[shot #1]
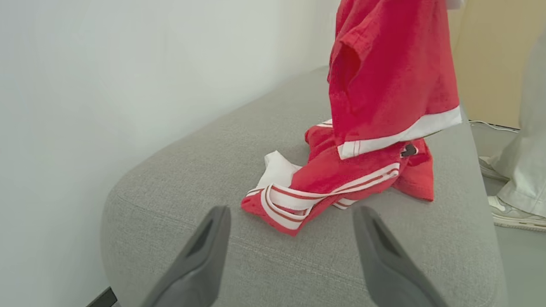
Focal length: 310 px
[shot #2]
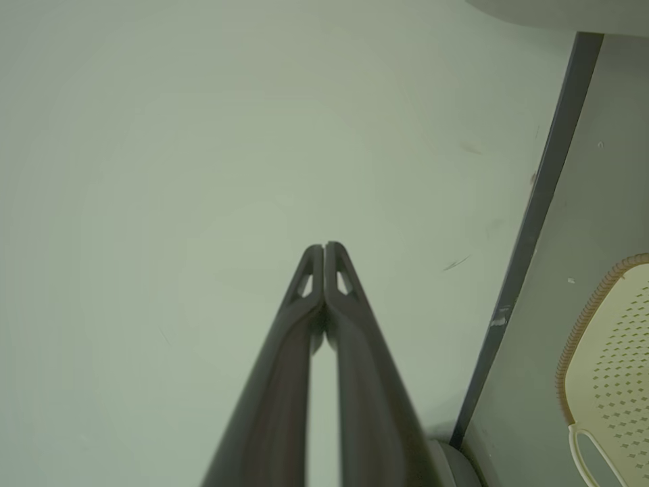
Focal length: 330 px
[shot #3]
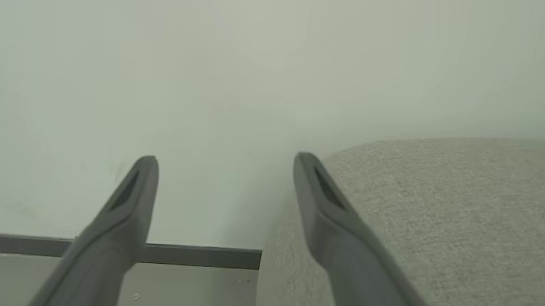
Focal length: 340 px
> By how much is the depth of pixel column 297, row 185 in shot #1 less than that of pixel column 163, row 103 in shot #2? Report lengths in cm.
13.4 centimetres
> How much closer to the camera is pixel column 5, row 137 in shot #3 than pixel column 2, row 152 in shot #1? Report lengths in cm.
8.3 centimetres
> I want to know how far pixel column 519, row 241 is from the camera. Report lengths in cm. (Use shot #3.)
19.3 centimetres
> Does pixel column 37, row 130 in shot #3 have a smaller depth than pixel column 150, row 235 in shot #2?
yes
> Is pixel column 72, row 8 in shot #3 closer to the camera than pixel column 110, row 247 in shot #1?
yes
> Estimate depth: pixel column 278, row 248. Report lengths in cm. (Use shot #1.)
33.5 centimetres
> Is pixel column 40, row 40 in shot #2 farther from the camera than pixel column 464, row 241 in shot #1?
yes
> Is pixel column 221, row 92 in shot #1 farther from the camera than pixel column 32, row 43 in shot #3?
yes
